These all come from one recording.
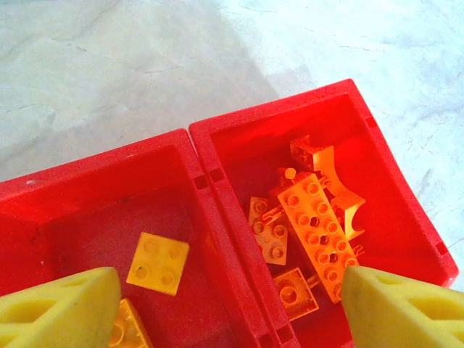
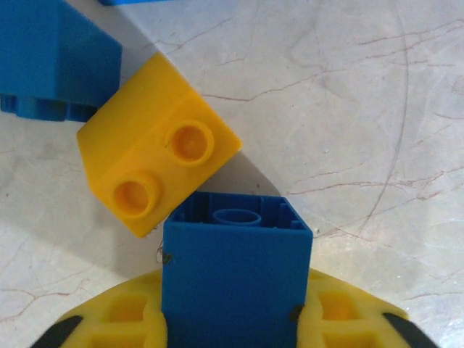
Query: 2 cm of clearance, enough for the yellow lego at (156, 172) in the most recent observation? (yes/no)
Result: no
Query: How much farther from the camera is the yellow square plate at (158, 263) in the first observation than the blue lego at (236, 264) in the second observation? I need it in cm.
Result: 12.0 cm
